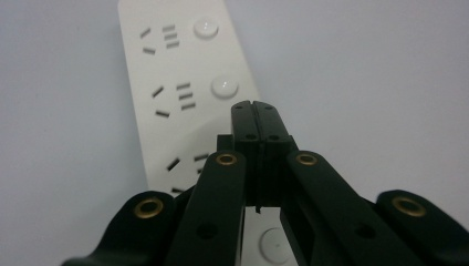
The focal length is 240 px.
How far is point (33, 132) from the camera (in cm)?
15.4
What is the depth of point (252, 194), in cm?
8.6
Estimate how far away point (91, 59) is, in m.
0.173
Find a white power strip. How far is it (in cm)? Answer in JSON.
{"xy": [189, 73], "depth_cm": 13.6}
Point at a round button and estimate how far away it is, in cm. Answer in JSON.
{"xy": [223, 83], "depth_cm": 13.4}
